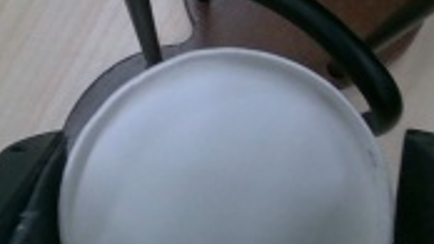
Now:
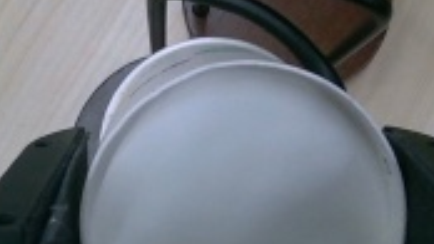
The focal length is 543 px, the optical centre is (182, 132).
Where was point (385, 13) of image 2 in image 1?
out of view
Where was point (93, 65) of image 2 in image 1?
[79, 65]
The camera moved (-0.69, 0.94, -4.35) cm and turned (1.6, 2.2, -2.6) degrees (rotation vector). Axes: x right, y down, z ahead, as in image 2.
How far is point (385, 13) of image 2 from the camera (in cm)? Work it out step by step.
Match in image 1: out of view, so can't triangulate
Depth ≈ 15.9 cm
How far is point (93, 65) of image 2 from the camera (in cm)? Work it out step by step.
Match in image 1: (79, 65)
Lens distortion: small
With the camera's turn undone = (79, 65) rotated by (-1.6, -2.2, 2.6) degrees = (60, 75)
Shift in x = 60 − 93 = -33 px
Pixels from centre = 60 − 182 = -122 px
Depth = (focal length × move right − pixels from centre × move ahead) ÷ shift = (543 × (-0.69) − (-122) × (-4.35)) ÷ (-33) = (-374.67 − 530.7) ÷ (-33) = -905.37 ÷ (-33) = 27.4 cm
